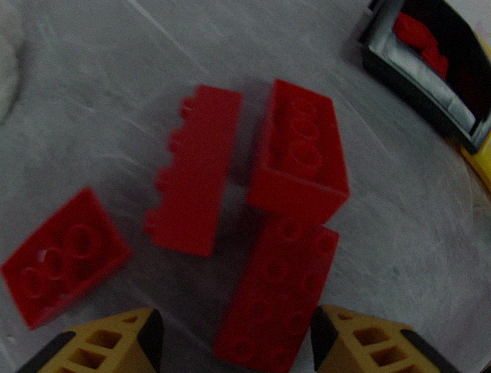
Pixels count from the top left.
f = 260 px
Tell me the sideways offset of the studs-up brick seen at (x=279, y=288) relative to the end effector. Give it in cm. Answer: right 1.3
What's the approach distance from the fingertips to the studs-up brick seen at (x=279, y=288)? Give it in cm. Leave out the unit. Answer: 0.5
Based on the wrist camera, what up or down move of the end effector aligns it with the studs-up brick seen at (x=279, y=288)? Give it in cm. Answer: up 1.2
